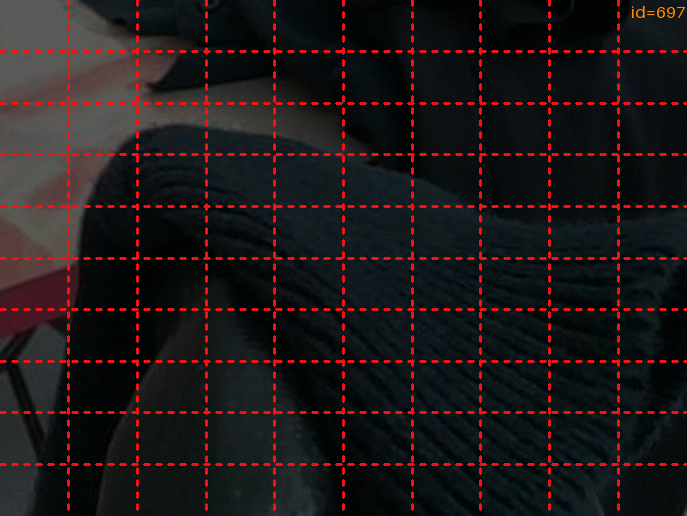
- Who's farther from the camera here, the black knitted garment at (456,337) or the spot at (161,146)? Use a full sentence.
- From the camera's viewpoint, the farther of the black knitted garment at (456,337) and the spot at (161,146) is the spot at (161,146).
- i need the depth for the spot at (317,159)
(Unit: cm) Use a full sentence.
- The distance from the camera to the spot at (317,159) is 8.8 cm.
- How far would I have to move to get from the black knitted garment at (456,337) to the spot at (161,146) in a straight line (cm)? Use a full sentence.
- Between the black knitted garment at (456,337) and the spot at (161,146), the distance is 3.8 cm.
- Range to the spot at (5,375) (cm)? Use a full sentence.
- From where the picture was taken, the spot at (5,375) is about 120.1 cm away.
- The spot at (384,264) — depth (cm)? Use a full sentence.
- From where the picture was taken, the spot at (384,264) is about 6.9 cm away.
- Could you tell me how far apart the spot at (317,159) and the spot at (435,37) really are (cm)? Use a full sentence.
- A string stretched from the spot at (317,159) to the spot at (435,37) would measure 21.2 cm.
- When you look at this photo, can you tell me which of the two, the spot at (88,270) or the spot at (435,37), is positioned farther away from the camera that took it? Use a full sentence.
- Between the spot at (88,270) and the spot at (435,37), the one lying at greater depth is the spot at (435,37).
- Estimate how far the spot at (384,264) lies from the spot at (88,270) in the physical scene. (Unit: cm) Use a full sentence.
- Measured point to point, the spot at (88,270) and the spot at (384,264) are 4.0 cm apart.
